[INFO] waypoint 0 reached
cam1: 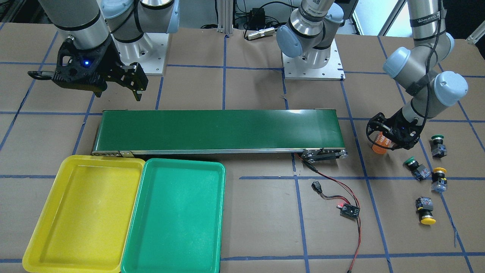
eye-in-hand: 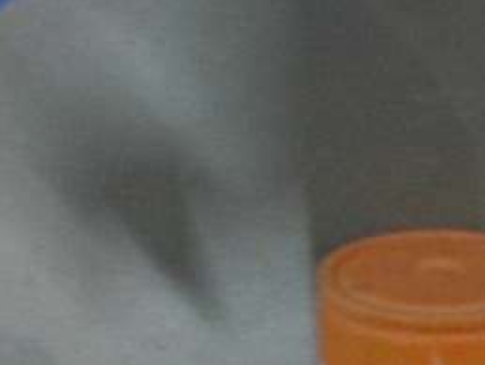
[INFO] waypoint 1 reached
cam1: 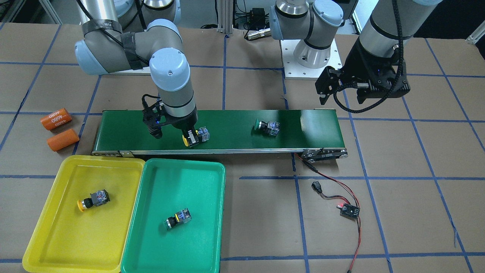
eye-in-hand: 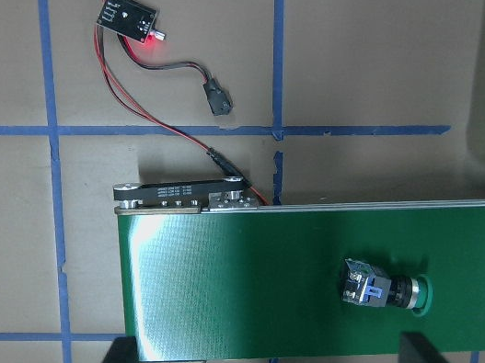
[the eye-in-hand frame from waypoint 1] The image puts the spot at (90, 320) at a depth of 0.484 m.
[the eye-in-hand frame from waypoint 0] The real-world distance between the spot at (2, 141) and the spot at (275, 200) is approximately 0.058 m.
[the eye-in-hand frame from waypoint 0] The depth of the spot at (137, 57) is 0.185 m.
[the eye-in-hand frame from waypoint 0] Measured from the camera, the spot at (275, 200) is 0.189 m away.
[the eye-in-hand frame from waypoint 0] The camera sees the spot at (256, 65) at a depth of 0.182 m.
